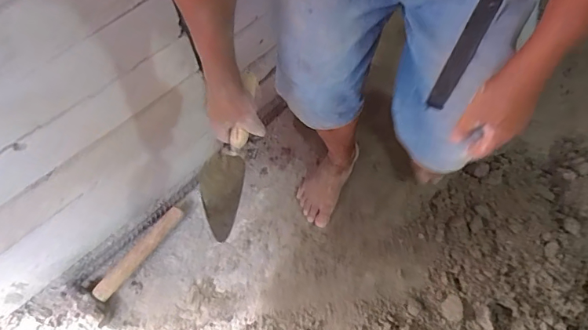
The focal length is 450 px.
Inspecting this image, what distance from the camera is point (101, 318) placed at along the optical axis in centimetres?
96.5

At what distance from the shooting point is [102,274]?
1.034m

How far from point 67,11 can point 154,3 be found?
0.454 ft

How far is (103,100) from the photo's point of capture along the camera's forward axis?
786mm

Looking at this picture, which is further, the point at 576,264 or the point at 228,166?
the point at 576,264

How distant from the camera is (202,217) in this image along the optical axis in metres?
1.085

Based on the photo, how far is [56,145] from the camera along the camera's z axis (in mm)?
779

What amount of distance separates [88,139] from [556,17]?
2.442ft

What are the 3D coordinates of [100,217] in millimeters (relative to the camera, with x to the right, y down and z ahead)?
(-421, 115, 1010)

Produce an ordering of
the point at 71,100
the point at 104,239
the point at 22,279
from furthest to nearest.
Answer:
the point at 104,239 → the point at 22,279 → the point at 71,100

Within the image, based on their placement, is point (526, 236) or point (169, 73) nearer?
point (169, 73)

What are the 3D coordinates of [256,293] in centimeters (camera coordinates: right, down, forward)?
(-8.2, 28.4, 100.3)

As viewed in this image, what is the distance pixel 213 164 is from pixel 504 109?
18.11 inches

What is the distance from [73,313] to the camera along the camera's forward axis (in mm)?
996

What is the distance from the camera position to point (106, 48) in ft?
2.404

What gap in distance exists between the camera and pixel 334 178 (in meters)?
1.063

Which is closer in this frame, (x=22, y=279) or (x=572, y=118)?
(x=22, y=279)

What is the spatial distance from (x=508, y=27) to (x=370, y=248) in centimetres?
62.9

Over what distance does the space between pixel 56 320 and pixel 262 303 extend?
1.436 ft

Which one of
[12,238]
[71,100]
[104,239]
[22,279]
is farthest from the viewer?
[104,239]

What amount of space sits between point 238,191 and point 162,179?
1.057 feet

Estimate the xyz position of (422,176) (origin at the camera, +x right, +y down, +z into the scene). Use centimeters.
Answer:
(30.1, 2.8, 103.4)

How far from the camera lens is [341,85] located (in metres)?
0.708
